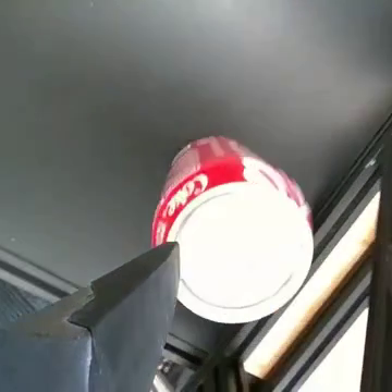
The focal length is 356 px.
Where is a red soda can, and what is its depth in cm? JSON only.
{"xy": [239, 245], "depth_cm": 13.1}
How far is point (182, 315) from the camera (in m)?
0.280
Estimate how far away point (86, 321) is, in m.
0.060
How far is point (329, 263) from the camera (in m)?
0.283
